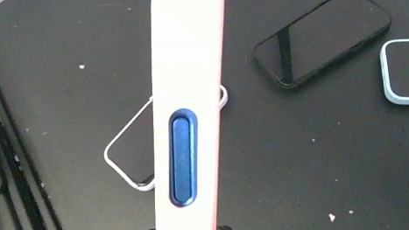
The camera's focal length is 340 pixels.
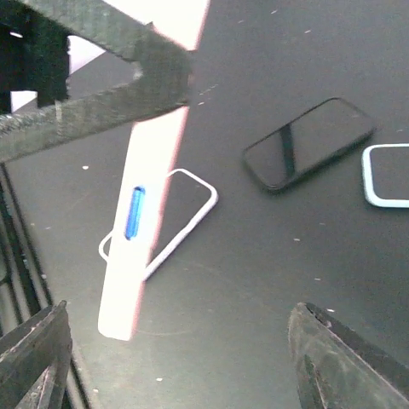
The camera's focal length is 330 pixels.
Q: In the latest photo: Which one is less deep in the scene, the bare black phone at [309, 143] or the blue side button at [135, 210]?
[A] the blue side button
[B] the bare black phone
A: A
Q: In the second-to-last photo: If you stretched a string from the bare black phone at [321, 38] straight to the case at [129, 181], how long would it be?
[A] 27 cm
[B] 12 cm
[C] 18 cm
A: A
